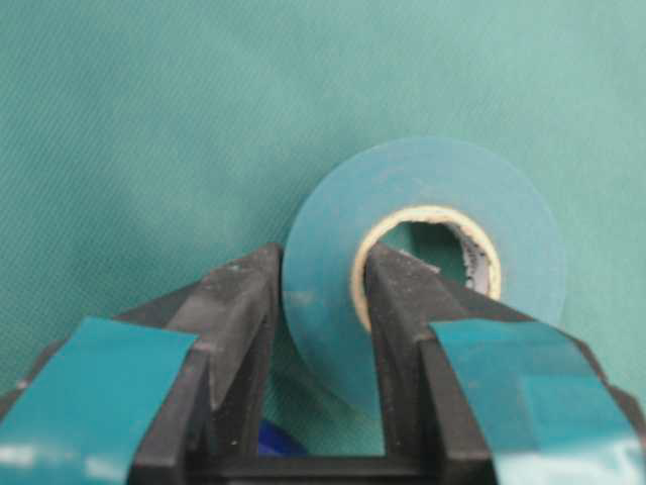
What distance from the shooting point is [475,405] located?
77mm

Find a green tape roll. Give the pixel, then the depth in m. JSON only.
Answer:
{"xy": [444, 211], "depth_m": 0.147}

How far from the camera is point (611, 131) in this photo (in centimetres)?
18.1

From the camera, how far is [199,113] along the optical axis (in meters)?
0.172

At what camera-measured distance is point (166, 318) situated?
0.104m

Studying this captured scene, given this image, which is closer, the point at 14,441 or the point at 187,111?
the point at 14,441

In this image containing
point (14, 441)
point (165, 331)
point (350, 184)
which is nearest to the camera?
point (14, 441)

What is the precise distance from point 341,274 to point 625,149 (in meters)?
0.094

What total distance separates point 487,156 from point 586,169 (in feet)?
0.172

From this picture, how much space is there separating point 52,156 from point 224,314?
0.302 feet

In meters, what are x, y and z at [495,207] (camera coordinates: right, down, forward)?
(0.041, -0.007, 0.146)

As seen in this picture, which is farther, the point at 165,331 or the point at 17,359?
the point at 17,359

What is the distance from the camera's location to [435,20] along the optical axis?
17.5cm

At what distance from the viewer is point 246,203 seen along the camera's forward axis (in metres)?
0.175

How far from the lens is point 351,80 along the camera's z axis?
0.175m

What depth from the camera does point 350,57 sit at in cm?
17.4

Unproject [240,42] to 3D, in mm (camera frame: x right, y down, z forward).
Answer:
(-19, -52, 172)

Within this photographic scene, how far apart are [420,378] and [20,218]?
127 millimetres
